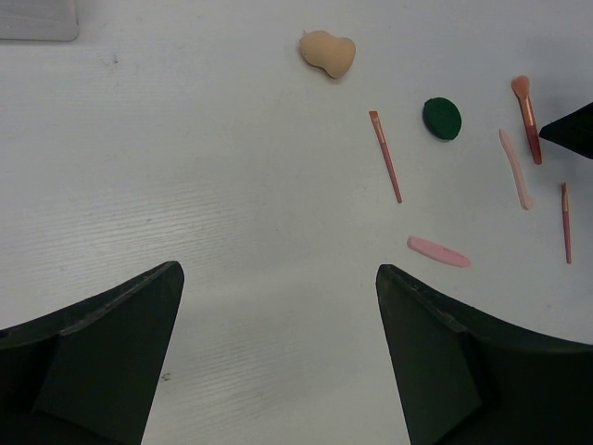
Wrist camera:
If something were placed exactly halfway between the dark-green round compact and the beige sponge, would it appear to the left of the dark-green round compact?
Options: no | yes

yes

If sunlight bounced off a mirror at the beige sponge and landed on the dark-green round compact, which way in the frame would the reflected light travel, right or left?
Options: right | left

right

